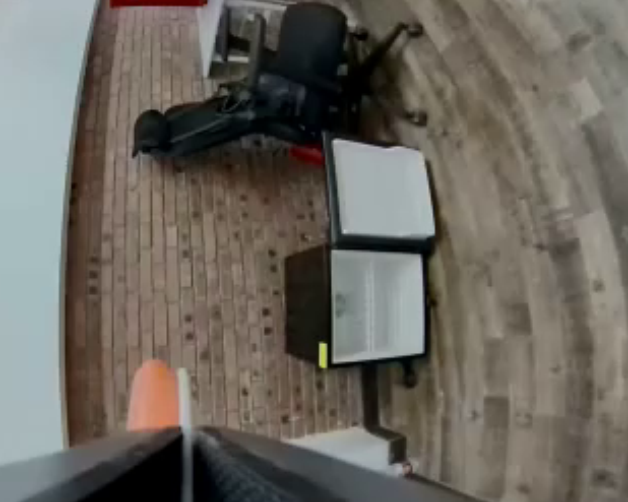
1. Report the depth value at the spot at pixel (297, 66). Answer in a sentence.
From where the picture was taken, the spot at pixel (297, 66) is about 102.8 centimeters away.
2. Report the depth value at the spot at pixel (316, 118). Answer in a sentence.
From where the picture was taken, the spot at pixel (316, 118) is about 122.3 centimeters away.
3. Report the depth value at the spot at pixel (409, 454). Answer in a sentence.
From where the picture was taken, the spot at pixel (409, 454) is about 125.3 centimeters away.
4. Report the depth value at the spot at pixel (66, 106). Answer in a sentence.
From where the picture was taken, the spot at pixel (66, 106) is about 102.7 centimeters away.
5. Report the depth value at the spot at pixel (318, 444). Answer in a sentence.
From where the picture was taken, the spot at pixel (318, 444) is about 122.8 centimeters away.
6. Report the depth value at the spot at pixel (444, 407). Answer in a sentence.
From where the picture was taken, the spot at pixel (444, 407) is about 115.6 centimeters away.
